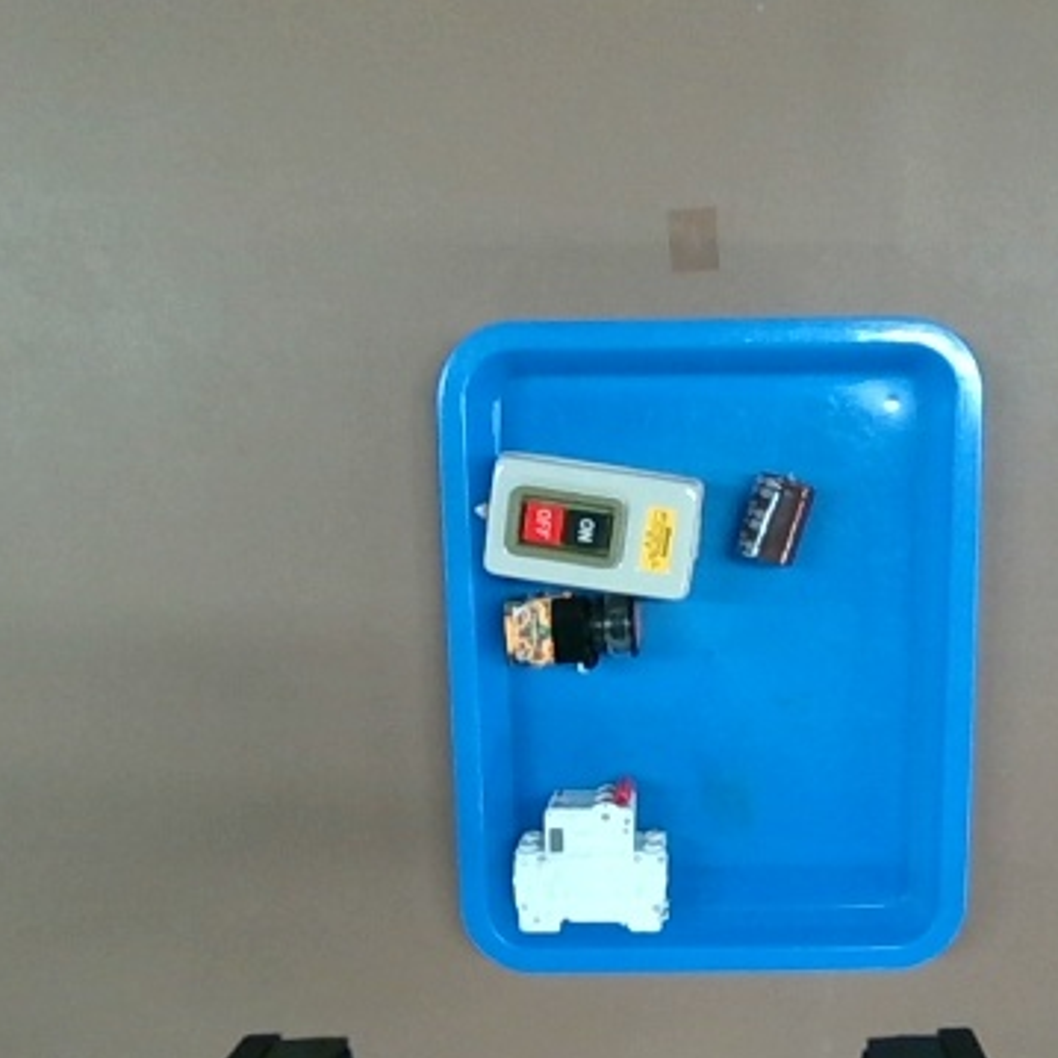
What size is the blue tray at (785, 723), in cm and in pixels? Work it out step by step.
True span ≈ 32.8 cm
Edge pixels: (711, 322), (711, 968)
Apparent span = 968 - 322 = 646 px
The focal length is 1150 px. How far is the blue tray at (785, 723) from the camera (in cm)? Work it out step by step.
Depth = focal length * true span / apparent span = 1150 * 32.8 / 646 = 58.4 cm
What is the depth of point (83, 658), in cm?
60.6
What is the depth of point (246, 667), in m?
0.61
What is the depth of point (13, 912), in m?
0.63
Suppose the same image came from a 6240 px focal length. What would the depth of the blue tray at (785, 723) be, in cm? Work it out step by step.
Depth = focal length * true span / apparent span = 6240 * 32.8 / 646 = 316.8 cm
